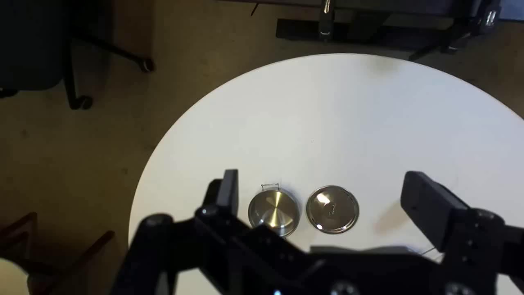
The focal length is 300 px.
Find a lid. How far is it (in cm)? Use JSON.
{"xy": [332, 206], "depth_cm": 58.9}
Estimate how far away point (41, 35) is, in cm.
101.5
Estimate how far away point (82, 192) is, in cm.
171.7
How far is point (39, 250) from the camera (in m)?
1.878
